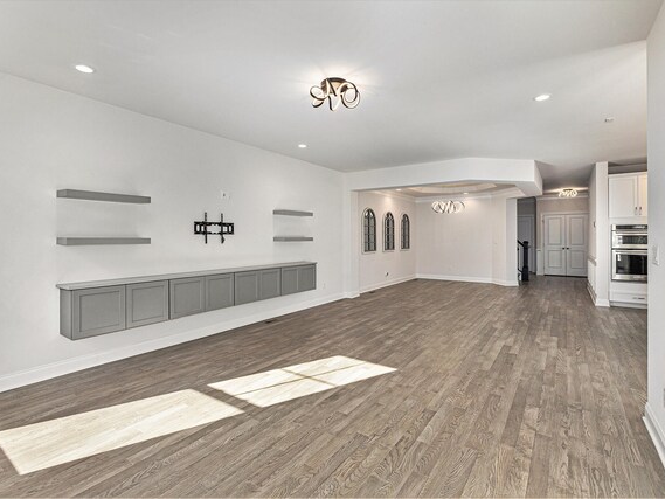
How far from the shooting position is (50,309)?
11.3 feet

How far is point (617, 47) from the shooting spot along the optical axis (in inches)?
106

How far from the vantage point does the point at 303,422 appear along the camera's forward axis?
2.62 m

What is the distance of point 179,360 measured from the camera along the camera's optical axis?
3963 mm

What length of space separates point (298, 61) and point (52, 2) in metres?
1.64

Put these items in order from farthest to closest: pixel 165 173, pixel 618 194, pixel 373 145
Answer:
1. pixel 618 194
2. pixel 373 145
3. pixel 165 173

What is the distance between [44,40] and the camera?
2607 mm

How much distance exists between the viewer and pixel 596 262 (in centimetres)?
682

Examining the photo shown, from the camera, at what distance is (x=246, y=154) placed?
18.1ft

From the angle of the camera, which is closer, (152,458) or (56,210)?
(152,458)

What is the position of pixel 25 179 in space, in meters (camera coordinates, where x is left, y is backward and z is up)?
(2.92, -3.30, 0.67)

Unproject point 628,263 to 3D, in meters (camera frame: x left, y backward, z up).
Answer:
(-5.33, -6.39, -0.25)

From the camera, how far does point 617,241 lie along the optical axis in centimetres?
647

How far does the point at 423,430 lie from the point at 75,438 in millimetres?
2434

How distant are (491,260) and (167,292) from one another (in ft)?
29.0

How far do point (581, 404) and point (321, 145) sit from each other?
4.49 meters

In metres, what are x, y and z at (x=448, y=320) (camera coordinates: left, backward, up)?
(-1.89, -5.75, -1.17)

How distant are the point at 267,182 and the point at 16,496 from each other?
15.7 ft

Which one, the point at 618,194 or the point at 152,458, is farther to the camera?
the point at 618,194

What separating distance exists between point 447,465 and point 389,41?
2.89m

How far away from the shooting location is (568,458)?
2172 mm

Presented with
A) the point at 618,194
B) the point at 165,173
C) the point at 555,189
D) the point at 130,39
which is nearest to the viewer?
the point at 130,39

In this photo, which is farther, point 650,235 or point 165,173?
point 165,173
